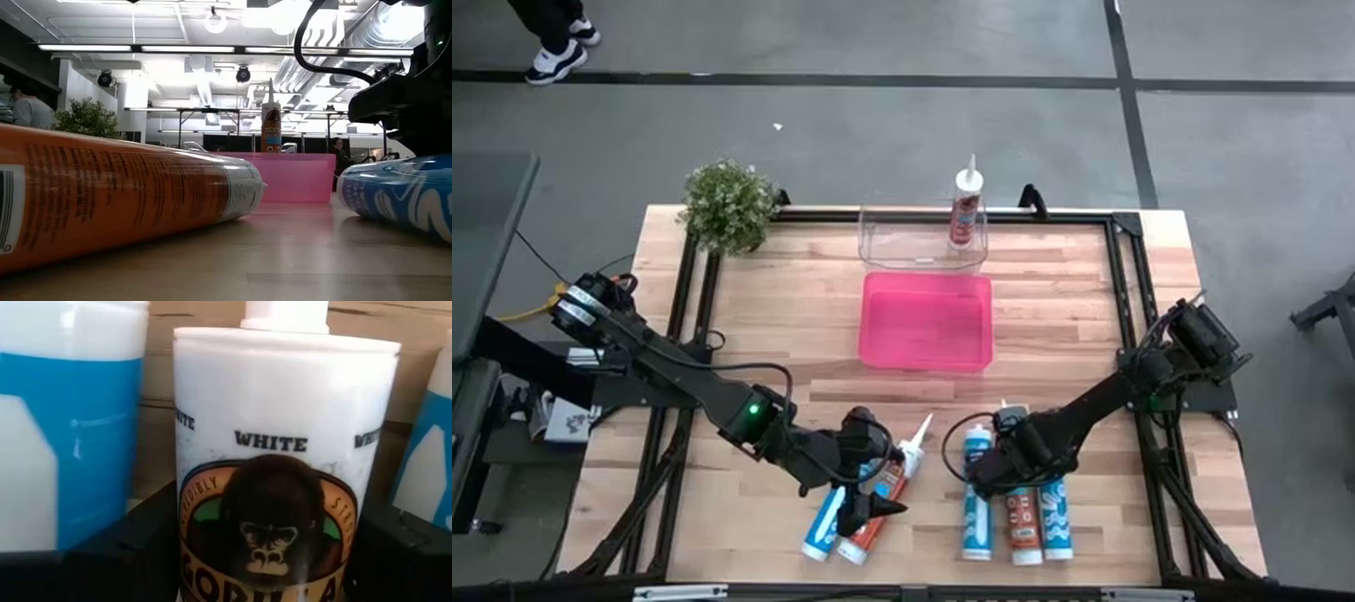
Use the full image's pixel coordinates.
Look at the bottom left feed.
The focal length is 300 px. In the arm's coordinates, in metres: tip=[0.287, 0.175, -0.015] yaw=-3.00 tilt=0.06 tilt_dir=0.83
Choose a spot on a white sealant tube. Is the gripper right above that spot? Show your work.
White sealant tube: pixel (285, 454)
Going straight down, the gripper lands at: (259, 485)
Offset right in the picture ~ 0.002 m
Offset up in the picture ~ 0.034 m
Picture right, in the arm's axes = (cos(yaw), sin(yaw)) = (cos(-3.00), sin(-3.00)) = (-0.990, -0.141)
Picture up, in the arm's axes = (-sin(yaw), cos(yaw)) = (0.141, -0.990)
Move = offset right * picture right + offset up * picture up = 0.002 * (-0.990, -0.141) + 0.034 * (0.141, -0.990) = (0.003, -0.034) m
Goal = tip + move = (0.287, 0.175) + (0.003, -0.034) = (0.290, 0.141) m
Length of the move = sqrt(0.003**2 + (-0.034)**2) = 0.034 m
Lined up (within 0.02 m)? 0.034 >= 0.02, so no
